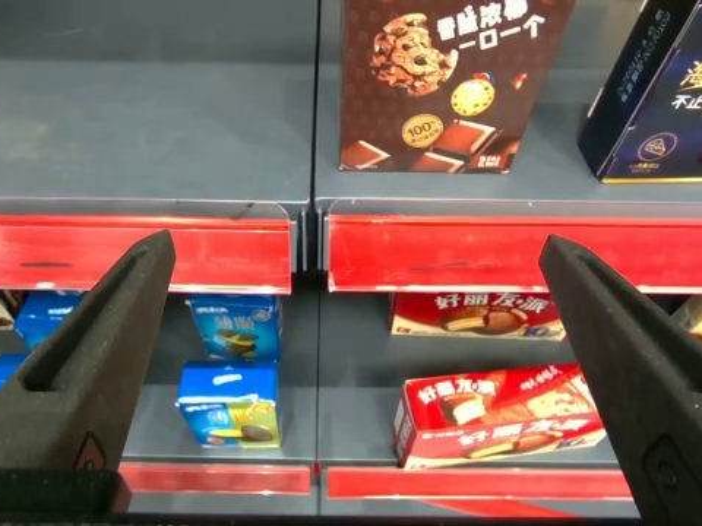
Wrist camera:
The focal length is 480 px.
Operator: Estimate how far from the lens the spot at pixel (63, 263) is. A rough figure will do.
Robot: 9 inches
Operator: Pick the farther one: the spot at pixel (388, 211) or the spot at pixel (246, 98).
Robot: The spot at pixel (246, 98)
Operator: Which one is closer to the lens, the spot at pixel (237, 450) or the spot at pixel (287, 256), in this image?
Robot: The spot at pixel (287, 256)
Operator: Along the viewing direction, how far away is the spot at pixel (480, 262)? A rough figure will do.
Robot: 10 inches
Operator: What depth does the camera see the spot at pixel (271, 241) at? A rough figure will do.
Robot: 9 inches
